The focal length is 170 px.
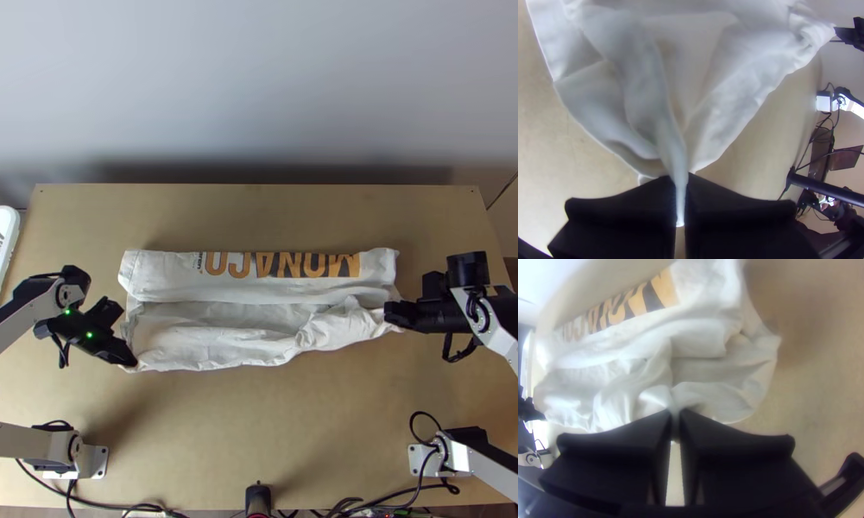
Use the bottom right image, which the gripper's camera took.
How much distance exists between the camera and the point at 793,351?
6.57 inches

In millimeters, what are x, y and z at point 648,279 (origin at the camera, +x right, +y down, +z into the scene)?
(-74, -193, 241)

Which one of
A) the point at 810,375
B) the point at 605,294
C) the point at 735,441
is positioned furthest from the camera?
the point at 605,294

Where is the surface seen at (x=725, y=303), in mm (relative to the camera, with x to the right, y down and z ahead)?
(40, -93, 163)

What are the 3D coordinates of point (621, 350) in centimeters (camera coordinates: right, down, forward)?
(-10.2, -5.5, 22.4)

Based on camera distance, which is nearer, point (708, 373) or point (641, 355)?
point (708, 373)

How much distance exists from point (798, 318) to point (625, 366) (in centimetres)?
24.9

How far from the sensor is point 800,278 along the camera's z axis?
15.2 cm

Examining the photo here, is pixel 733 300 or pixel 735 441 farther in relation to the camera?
pixel 733 300

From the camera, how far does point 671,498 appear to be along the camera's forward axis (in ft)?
0.750

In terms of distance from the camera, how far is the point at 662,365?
0.565 ft

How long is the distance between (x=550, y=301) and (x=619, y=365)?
2.107 feet

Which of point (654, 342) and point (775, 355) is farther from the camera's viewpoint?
point (654, 342)

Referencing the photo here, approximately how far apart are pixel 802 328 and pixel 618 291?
33.4 cm

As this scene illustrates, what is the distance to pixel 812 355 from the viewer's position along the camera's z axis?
6.18 inches

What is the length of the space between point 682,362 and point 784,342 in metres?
0.128

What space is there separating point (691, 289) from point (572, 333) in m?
0.344

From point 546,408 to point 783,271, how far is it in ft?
1.950

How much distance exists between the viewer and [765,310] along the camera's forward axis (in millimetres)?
177

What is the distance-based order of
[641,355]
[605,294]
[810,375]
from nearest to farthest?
[810,375] → [641,355] → [605,294]

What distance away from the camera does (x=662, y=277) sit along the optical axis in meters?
0.173

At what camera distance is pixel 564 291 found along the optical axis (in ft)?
1.288

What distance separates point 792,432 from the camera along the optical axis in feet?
0.551
